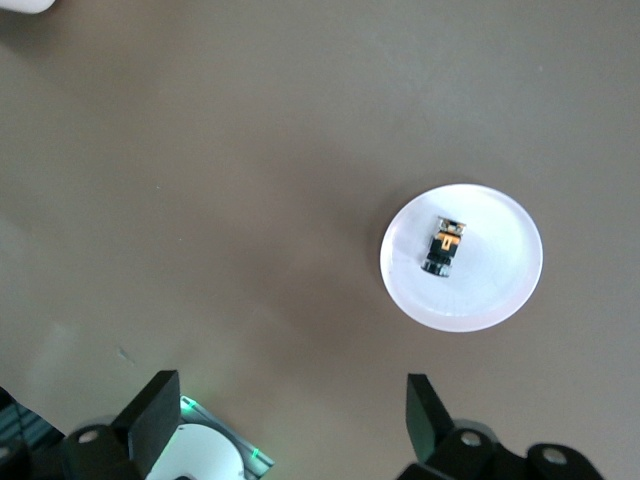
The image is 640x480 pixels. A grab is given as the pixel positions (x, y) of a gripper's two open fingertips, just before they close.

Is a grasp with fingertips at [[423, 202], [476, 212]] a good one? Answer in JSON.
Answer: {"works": false, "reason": "slips"}

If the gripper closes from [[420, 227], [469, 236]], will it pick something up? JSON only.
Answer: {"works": true}

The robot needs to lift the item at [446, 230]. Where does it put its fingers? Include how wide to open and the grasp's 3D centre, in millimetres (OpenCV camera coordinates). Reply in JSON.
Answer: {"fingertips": [[421, 236], [462, 248]], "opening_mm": 50, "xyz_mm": [143, 1, 463]}

